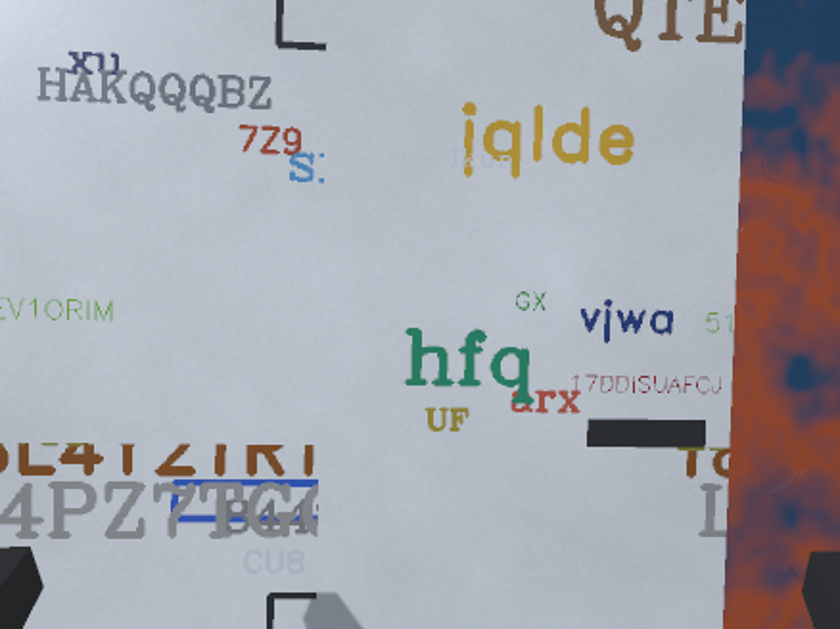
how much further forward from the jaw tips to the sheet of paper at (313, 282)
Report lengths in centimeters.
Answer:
6.4 cm
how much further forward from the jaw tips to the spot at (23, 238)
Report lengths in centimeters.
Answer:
6.3 cm
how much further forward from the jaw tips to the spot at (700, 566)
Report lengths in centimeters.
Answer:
4.5 cm
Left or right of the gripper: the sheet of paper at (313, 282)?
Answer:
Left
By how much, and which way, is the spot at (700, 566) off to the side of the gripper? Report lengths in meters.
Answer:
Right by 0.054 m
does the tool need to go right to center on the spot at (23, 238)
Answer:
No
